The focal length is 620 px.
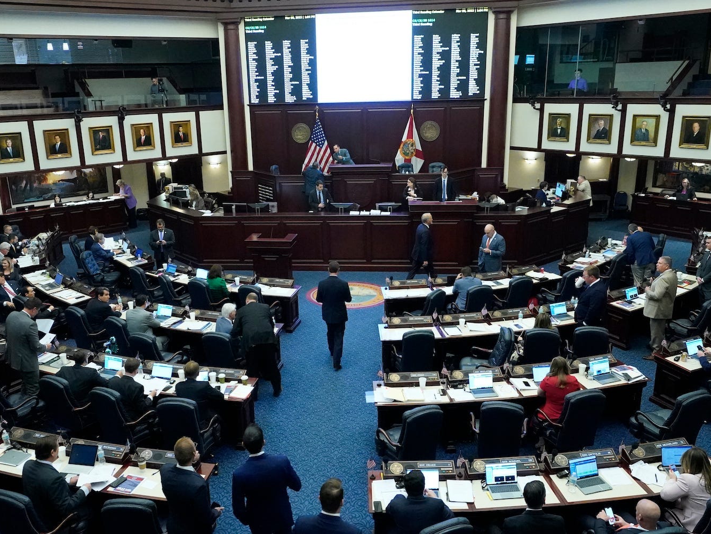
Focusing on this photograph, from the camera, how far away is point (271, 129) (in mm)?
18641

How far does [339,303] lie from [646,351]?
17.8ft

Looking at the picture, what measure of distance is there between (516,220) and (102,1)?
1207 centimetres

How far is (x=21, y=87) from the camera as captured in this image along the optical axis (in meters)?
19.2

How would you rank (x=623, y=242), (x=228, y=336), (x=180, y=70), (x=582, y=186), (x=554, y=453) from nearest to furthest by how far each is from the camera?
(x=554, y=453)
(x=228, y=336)
(x=623, y=242)
(x=582, y=186)
(x=180, y=70)

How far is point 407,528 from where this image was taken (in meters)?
5.02

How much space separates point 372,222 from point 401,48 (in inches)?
223

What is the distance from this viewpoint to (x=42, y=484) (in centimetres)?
541

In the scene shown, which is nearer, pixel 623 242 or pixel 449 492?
pixel 449 492

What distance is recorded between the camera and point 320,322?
12.1m

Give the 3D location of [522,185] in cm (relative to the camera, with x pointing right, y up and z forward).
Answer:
(543, 266, 2069)

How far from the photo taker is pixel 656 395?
29.9 feet

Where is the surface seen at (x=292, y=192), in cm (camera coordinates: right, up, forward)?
(-179, 209, 1727)

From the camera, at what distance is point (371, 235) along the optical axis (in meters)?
15.1

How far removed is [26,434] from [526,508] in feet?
17.2

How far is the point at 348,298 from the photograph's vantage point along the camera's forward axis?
376 inches

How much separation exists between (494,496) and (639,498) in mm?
1294

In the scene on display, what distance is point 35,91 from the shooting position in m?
19.5

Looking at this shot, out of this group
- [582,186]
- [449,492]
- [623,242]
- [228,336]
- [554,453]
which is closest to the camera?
[449,492]

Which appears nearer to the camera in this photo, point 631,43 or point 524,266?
point 524,266

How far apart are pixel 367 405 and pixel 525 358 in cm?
232

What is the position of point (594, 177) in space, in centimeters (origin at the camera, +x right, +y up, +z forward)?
(801, 303, 2149)
